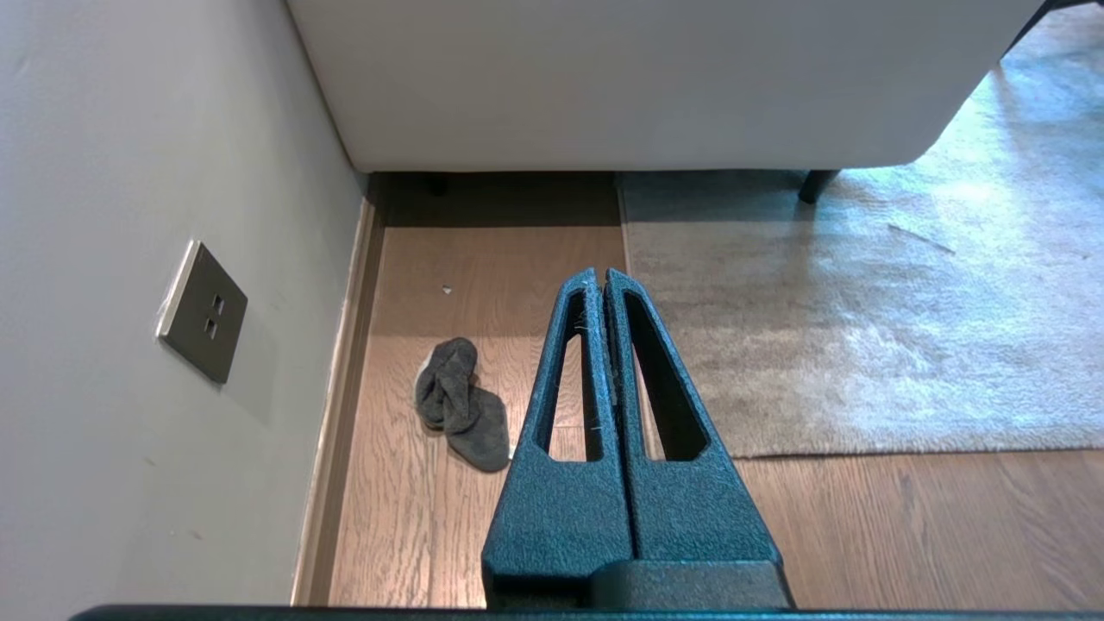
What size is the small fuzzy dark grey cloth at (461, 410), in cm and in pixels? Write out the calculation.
Physical span ≈ 17.5 cm
Endpoints: (433, 352), (491, 471)
Span in pixels = sqrt((491 - 433)^2 + (471 - 352)^2) = 132 px
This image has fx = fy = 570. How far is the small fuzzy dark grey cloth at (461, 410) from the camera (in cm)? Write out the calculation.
Depth = focal length * physical span / span in pixels = 570 * 17.5 / 132 = 75.6 cm
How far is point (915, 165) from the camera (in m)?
1.030
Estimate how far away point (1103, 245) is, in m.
0.944
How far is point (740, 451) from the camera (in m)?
0.753
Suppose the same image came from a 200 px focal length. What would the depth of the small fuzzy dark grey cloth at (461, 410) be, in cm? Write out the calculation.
Depth = focal length * physical span / span in pixels = 200 * 17.5 / 132 = 26.5 cm
